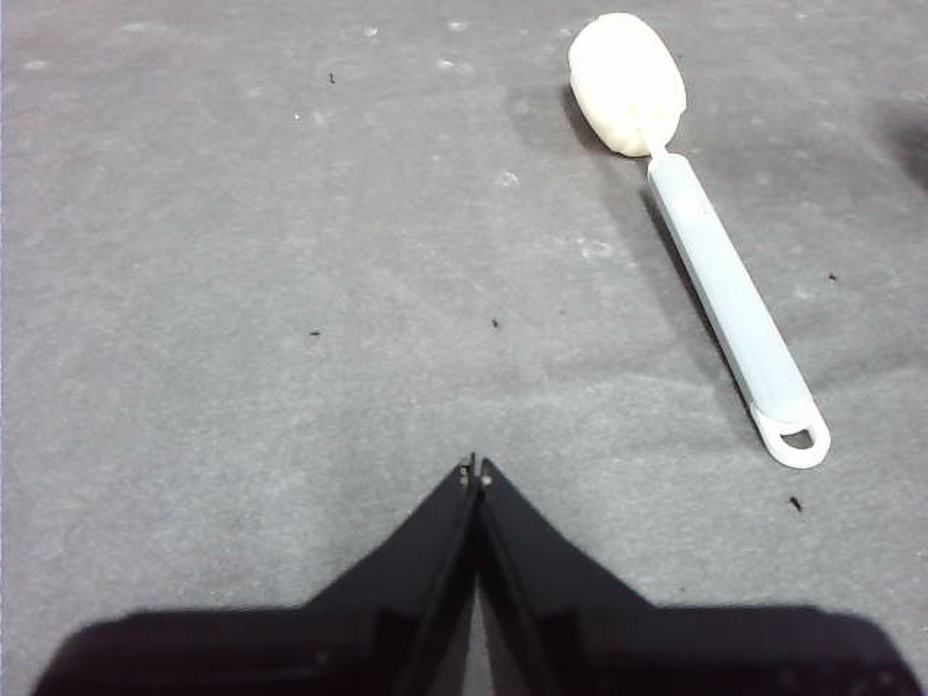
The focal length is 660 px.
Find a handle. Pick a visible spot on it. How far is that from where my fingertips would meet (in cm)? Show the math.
Where the fingertips would meet: pixel (474, 482), depth: about 13.3 cm
Handle: pixel (772, 383), depth: about 22.6 cm
Forward = object depth - fingertip depth = 22.6 - 13.3 = 9.3 cm
Right of the fingertips: about 10.1 cm
Down from the fingertips: about -1.5 cm
Straight-line distance = sqrt(forward^2 + right^2 + down^2) = sqrt(9.3^2 + 10.1^2 + (-1.5)^2) = 13.8 cm
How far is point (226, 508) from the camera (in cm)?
21.1
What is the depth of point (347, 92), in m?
0.428
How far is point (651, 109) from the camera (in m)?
0.339
